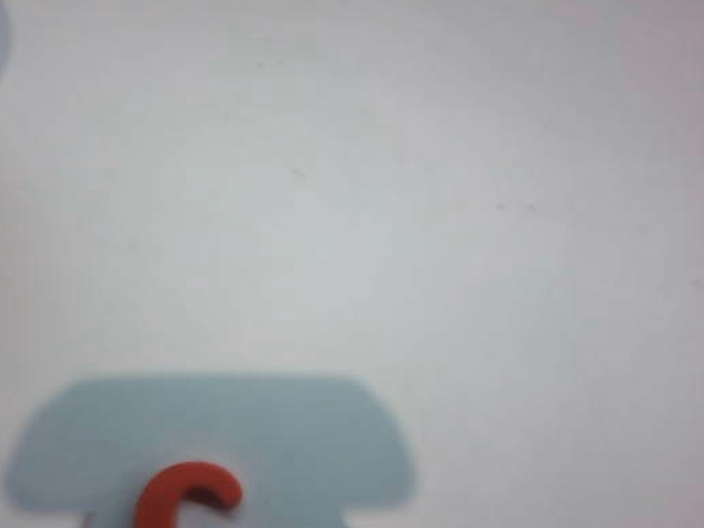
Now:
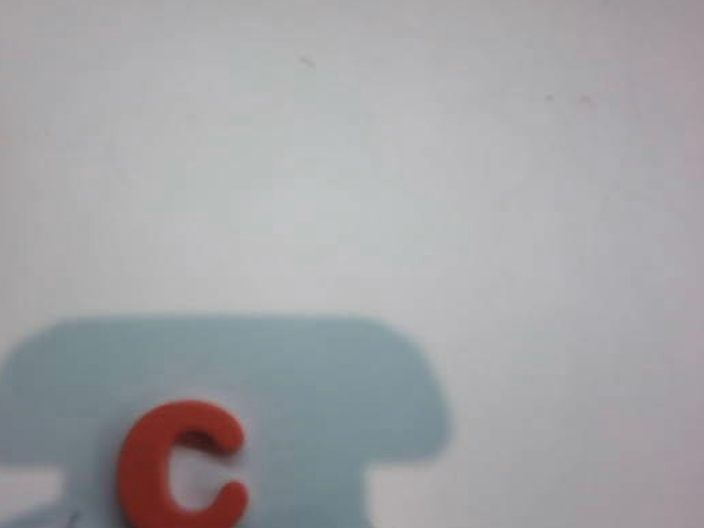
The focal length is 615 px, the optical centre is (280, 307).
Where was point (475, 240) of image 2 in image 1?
[437, 321]
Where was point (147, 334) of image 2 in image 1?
[159, 404]
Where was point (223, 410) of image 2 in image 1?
[224, 470]
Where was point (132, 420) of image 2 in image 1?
[146, 478]
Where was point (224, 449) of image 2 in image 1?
[225, 504]
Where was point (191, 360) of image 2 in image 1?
[197, 426]
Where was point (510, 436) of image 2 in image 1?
[469, 490]
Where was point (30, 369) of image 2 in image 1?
[59, 435]
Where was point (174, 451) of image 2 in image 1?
[182, 506]
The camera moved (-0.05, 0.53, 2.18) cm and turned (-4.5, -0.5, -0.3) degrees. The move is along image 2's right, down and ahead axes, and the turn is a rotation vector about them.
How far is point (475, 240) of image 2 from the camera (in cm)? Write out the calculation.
Same point in image 1: (437, 321)
Lens distortion: small
Corrected for the turn = (437, 321) rotated by (4.5, 0.5, 0.3) degrees = (443, 273)
Shift in y = 273 - 240 = 33 px
Pixels from centre = 273 - 307 = -34 px
Depth = (focal length · move down - pixels from centre · move ahead) / shift = (615 · 0.53 - (-34) · 2.18) / 33 = (325.95 - (-74.12)) / 33 = 400.07 / 33 = 12.1 cm
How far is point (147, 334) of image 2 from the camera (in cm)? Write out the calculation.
Same point in image 1: (159, 404)
Lens distortion: small
Corrected for the turn = (159, 404) rotated by (4.5, 0.5, 0.3) degrees = (165, 354)
Shift in y = 354 - 334 = 20 px
Pixels from centre = 354 - 307 = 47 px
Depth = (focal length · move down - pixels from centre · move ahead) / shift = (615 · 0.53 - 47 · 2.18) / 20 = (325.95 - 102.46) / 20 = 223.49 / 20 = 11.2 cm
